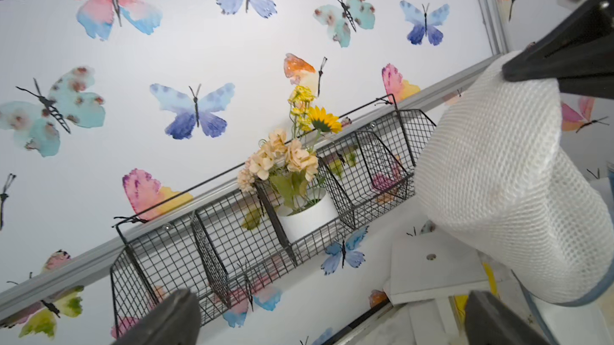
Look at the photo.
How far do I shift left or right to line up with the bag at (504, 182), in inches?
right: 4.1 in

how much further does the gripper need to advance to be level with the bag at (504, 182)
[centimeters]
~7.9 cm

